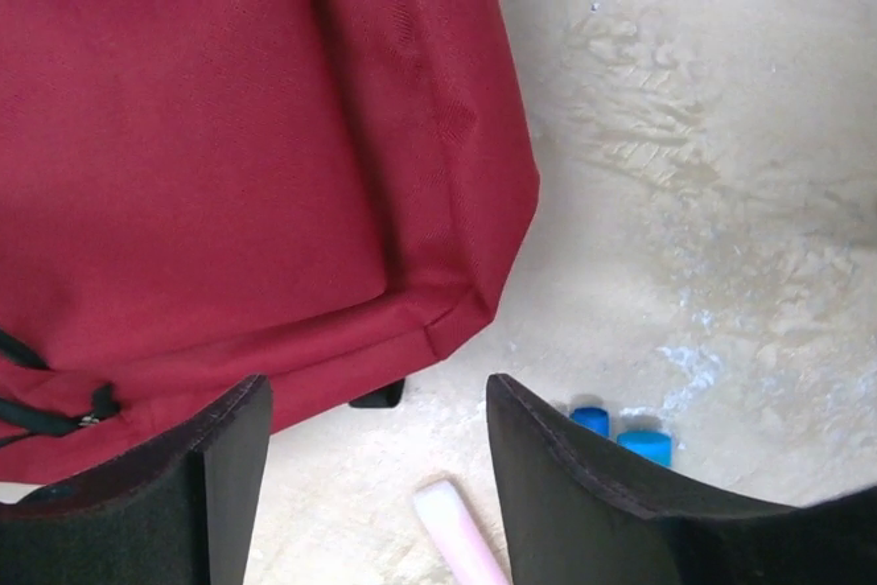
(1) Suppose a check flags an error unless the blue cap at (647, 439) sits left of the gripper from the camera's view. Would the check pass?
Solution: no
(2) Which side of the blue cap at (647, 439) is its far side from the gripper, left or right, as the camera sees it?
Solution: right
